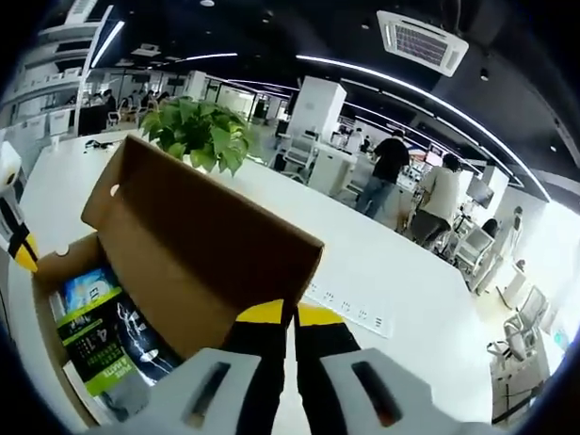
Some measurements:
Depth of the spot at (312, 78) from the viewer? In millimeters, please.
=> 4580 mm
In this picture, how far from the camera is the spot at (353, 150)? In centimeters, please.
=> 507.1 cm
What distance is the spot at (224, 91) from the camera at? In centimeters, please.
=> 516.0 cm
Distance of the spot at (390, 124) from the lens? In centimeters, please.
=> 484.4 cm
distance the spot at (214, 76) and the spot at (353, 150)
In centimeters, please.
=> 503.1 cm
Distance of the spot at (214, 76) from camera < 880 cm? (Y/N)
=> Y
